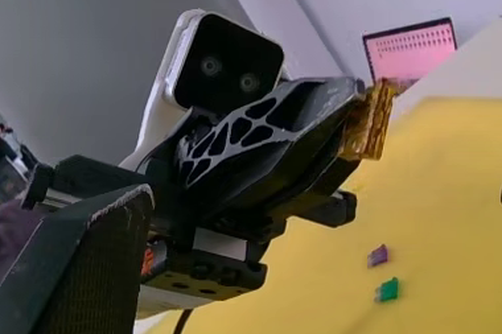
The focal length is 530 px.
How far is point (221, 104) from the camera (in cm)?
20.9
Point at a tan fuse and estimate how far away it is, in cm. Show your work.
Location: (371, 122)
Endpoints: (355, 160), (386, 79)
Span in pixels = sqrt((386 - 355)**2 + (160 - 79)**2) = 87 px
Actual span ~ 1.9 cm
Depth = focal length * actual span / span in pixels = 530 * 1.9 / 87 = 11.6 cm
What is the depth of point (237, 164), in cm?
14.3
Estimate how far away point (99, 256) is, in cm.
7.6
